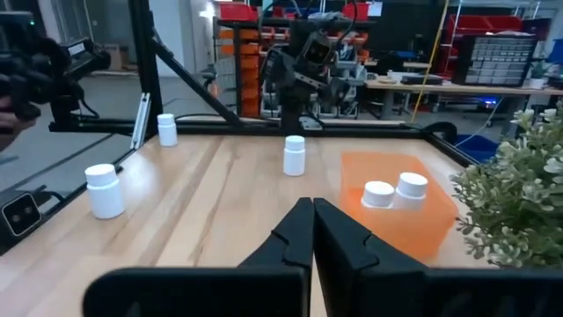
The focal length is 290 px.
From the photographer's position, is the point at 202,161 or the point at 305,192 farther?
the point at 202,161

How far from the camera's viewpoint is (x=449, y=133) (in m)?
0.73

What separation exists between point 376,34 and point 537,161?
3.74m

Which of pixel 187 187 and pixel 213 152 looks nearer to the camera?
pixel 187 187

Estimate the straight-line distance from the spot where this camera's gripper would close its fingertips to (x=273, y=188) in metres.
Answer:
0.37

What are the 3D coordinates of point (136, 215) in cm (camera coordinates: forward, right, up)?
(38.7, -20.2, -7.9)

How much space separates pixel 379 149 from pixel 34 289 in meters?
0.64

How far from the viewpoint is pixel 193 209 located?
41.0 centimetres

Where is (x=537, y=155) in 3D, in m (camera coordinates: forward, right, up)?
(0.188, 0.171, 0.002)

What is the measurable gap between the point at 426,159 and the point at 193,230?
51.2 centimetres

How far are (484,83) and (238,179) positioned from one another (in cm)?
243.7

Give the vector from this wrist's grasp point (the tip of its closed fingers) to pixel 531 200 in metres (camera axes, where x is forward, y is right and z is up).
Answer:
(0.075, 0.154, -0.009)

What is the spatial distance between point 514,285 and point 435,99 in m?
4.04

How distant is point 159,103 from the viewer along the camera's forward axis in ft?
2.33

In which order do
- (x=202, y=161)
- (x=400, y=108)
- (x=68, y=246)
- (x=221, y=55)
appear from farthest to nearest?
(x=400, y=108) → (x=221, y=55) → (x=202, y=161) → (x=68, y=246)

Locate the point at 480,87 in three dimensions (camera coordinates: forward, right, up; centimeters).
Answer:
(214.3, 152.3, 54.3)

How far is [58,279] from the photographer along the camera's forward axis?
0.922ft

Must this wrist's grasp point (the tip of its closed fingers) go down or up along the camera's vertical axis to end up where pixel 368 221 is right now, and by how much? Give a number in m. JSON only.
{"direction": "down", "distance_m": 0.054}

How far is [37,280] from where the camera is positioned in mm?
279

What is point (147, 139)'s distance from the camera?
26.74 inches

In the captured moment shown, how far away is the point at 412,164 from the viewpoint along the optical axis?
444mm

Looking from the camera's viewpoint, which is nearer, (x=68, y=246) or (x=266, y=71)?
(x=68, y=246)

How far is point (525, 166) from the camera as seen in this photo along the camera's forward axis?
0.627 ft

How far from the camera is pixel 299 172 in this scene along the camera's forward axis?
0.53 metres

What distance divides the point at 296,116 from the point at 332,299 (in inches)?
25.77

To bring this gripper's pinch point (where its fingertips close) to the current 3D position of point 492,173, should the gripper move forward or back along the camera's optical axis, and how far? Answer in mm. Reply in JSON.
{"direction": "forward", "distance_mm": 94}

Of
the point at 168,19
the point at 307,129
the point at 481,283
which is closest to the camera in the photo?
the point at 481,283
